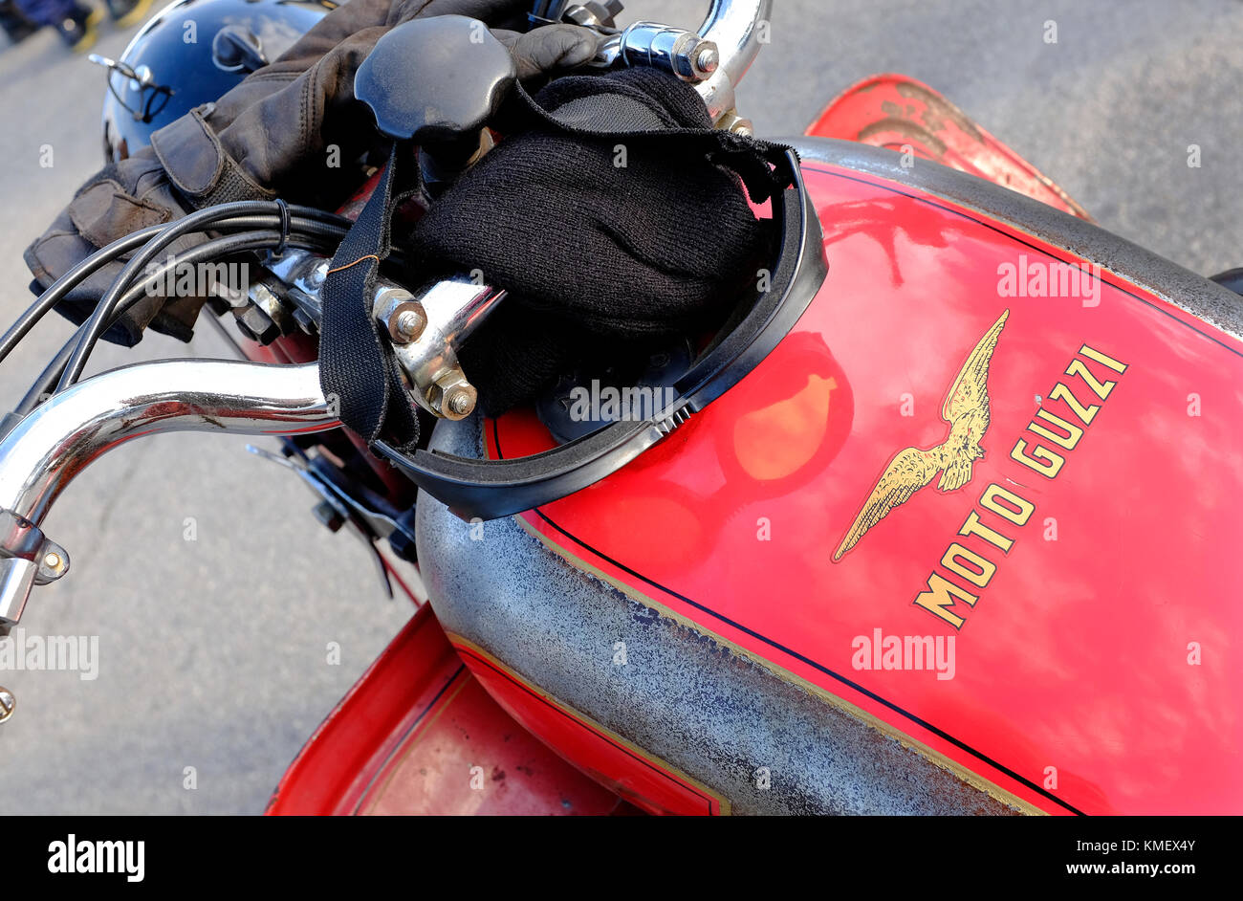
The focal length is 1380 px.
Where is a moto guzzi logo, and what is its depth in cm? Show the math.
Position in the image: (960, 461)
Edge pixels: (915, 603), (1084, 344)
Apparent span = sqrt((1084 - 915)^2 + (603 - 344)^2) = 309 px
Actual span: about 13.3 cm
Distance = focal length * actual span / apparent span = 1380 * 13.3 / 309 = 59.4 cm
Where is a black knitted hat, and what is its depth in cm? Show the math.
Position in the image: (596, 232)
Edge pixels: (464, 352), (732, 136)
Apparent span = sqrt((732 - 464)^2 + (352 - 136)^2) = 344 px
Actual span: about 14.5 cm
Distance = focal length * actual span / apparent span = 1380 * 14.5 / 344 = 58.2 cm
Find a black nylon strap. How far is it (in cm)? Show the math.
Position in the image: (359, 331)
Edge pixels: (364, 438), (394, 144)
Apparent span = sqrt((394 - 364)^2 + (438 - 144)^2) = 296 px
Actual span: about 11.5 cm
Distance = focal length * actual span / apparent span = 1380 * 11.5 / 296 = 53.6 cm
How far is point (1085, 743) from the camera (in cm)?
55.7
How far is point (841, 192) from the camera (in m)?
0.693
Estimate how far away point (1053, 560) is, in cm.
57.8
